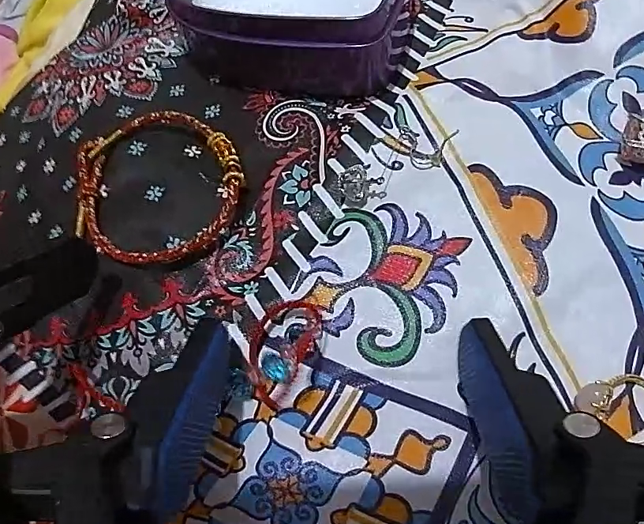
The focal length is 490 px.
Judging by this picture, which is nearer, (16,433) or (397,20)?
(16,433)

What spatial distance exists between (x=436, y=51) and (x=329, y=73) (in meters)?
0.045

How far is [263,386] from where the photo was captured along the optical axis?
12.3 cm

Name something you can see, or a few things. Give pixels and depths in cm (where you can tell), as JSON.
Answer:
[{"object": "patterned cloth", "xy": [512, 20], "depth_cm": 16.1}, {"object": "open heart-shaped tin", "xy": [287, 4]}]

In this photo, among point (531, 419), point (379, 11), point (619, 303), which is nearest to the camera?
point (531, 419)

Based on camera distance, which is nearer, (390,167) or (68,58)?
(390,167)

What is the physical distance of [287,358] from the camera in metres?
0.126

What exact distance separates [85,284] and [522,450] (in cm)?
11.5

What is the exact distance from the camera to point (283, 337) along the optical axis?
12.9cm

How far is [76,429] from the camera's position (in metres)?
0.123

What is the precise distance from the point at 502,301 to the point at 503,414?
42 millimetres

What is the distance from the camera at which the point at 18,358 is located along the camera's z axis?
0.137 m

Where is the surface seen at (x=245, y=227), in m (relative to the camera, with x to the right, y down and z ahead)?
(-0.023, -0.010, 0.147)

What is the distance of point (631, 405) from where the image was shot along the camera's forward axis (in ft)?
0.338

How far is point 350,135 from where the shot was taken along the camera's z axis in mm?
155

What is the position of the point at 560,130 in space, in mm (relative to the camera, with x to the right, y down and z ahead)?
(79, -42, 143)

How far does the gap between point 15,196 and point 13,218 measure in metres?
0.013

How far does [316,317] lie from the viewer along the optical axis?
0.130 meters
